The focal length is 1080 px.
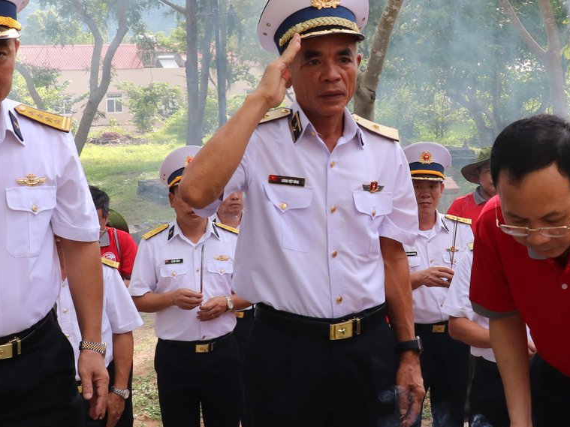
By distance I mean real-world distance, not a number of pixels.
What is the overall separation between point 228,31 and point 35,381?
62.5 ft

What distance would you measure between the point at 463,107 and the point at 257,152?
2079 centimetres

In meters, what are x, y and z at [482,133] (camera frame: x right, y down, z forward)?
(4.41, -1.78, 23.80)

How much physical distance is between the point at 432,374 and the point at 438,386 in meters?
0.09

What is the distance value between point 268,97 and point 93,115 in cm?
1705

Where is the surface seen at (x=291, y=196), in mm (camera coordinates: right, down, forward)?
(24, -56, 3679)

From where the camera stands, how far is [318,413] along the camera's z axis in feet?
11.8

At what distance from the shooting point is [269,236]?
3657 millimetres

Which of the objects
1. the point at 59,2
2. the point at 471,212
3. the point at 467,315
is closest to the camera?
the point at 467,315

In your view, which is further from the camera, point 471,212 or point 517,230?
point 471,212

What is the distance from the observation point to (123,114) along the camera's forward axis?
95.0 feet

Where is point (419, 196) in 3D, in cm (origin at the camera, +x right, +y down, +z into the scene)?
(80, -10, 641)

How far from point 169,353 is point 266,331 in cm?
236

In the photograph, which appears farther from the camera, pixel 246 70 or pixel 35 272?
pixel 246 70

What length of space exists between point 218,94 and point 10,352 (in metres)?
19.6

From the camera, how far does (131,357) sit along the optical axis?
5103mm

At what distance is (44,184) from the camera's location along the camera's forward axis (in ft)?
11.0

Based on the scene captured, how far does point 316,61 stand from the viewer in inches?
144

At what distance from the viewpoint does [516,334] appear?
10.7 ft

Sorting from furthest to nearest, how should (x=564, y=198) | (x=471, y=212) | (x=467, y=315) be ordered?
(x=471, y=212), (x=467, y=315), (x=564, y=198)

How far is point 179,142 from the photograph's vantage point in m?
27.1

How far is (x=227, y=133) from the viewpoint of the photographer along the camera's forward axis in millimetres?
3231

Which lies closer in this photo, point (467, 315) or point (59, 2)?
point (467, 315)
